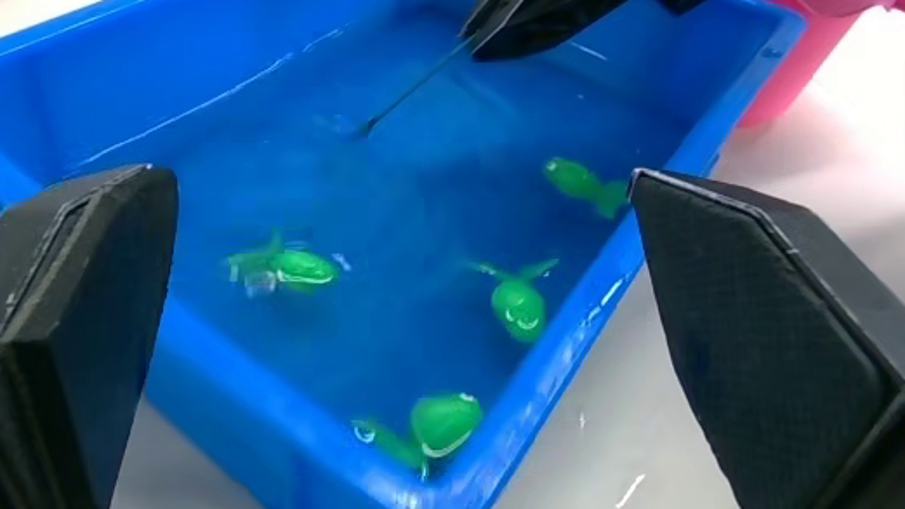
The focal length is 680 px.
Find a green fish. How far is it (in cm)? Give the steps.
Location: (570, 178)
Endpoints: (546, 165), (624, 204)
Size in the image = √((624 − 546)² + (204 − 165)²) = 87 px
Physical size ≈ 3.3 cm
Depth = focal length × physical size / size in the image = 680 × 3.3 / 87 = 25.8 cm
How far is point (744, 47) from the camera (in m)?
0.261
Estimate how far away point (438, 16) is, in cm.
36.2
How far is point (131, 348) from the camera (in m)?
0.077
